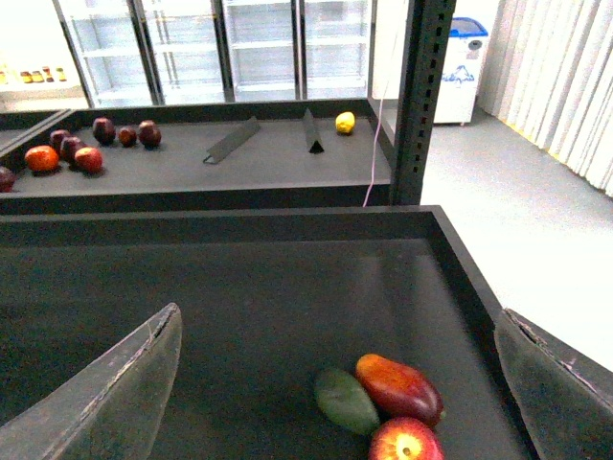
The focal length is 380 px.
If you ran np.flipud on the photo, which side would the apple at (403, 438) appear on, left or right? Answer in JSON. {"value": "right"}
To put the apple dead centre, is aiming the camera a bit more to the right the correct fix? Answer in JSON. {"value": "yes"}
